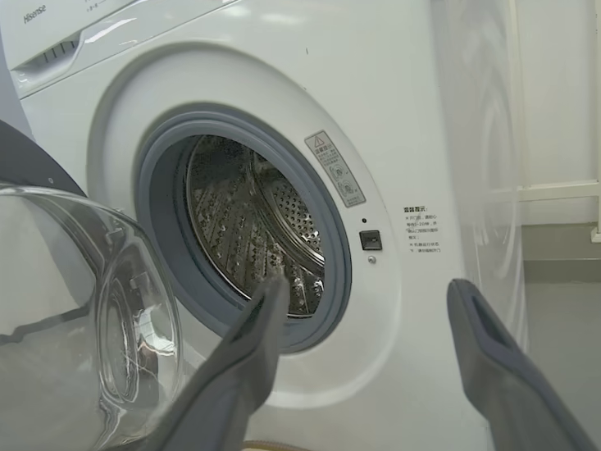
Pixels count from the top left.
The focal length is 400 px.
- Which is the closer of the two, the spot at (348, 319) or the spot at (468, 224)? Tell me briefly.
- The spot at (468, 224) is closer.
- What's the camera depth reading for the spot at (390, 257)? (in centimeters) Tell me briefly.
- The depth is 39.0 centimetres.
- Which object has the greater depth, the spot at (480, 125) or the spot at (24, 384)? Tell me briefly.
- The farther one is the spot at (480, 125).
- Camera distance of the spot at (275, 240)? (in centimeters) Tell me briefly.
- It's 71.6 centimetres away.
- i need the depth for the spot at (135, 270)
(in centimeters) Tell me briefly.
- 43.0 centimetres or so.
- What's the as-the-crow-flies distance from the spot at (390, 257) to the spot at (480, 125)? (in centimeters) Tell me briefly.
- That's roughly 16.9 centimetres.
